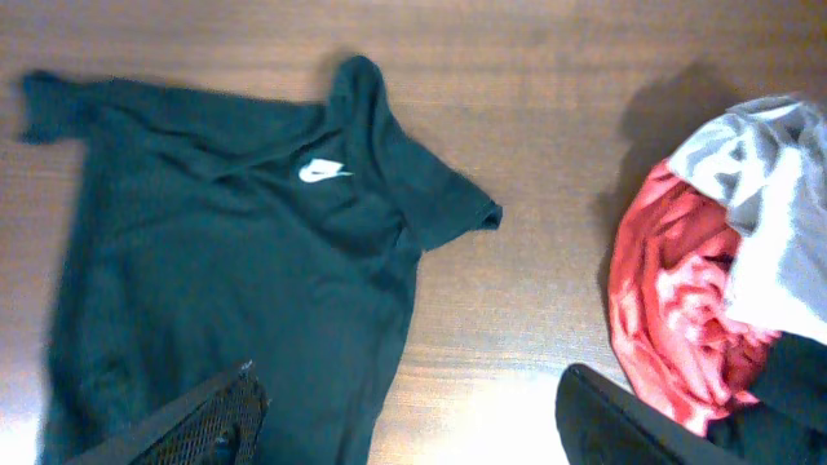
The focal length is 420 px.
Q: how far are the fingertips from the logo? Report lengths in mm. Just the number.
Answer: 356
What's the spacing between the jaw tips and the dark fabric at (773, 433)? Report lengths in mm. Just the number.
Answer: 416
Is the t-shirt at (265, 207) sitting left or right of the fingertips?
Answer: left
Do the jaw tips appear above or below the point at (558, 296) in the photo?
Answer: below
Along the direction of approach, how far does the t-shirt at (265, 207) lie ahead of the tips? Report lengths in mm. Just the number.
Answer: 323
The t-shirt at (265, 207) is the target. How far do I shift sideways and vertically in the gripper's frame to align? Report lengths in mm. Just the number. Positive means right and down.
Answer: -148, 83
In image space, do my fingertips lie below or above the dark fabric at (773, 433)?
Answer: above
